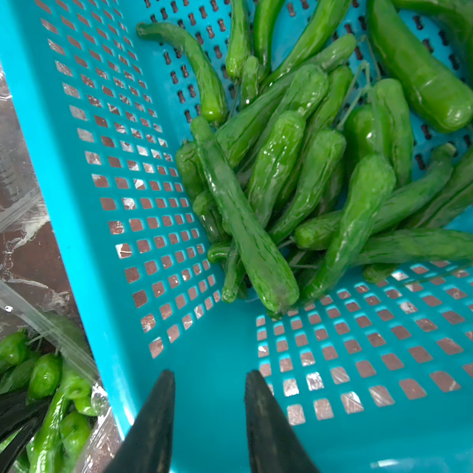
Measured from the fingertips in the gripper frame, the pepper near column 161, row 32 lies 36 mm to the left, 123 mm up and 169 mm forward.
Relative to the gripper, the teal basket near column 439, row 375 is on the right.
